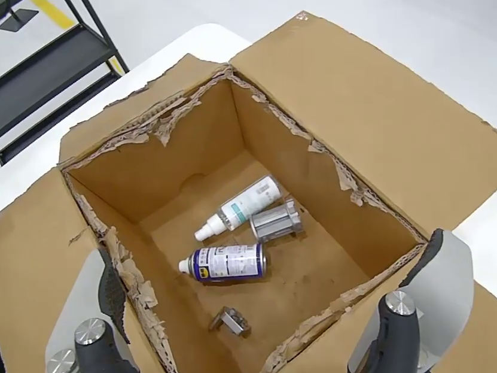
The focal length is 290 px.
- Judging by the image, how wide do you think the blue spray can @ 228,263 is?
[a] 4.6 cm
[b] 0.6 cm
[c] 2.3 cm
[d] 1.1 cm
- [a]
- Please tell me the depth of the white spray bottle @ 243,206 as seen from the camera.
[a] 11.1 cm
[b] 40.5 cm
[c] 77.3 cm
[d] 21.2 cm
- [b]
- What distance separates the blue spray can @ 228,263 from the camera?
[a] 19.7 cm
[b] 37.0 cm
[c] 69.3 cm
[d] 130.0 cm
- [b]
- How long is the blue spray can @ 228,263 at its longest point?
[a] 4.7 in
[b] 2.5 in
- [a]
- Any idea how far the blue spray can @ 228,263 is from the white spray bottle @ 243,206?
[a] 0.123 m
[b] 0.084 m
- [b]
